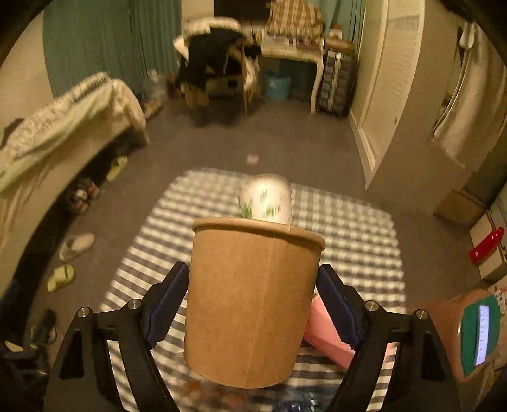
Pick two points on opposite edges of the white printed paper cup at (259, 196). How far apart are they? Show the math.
Real span ≈ 6.1 cm
Opposite edges: (240, 193), (290, 201)
Apparent span = √((290 - 240)² + (201 - 193)²) = 51 px
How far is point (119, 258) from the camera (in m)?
0.732
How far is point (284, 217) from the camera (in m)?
0.210
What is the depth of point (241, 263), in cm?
8.2
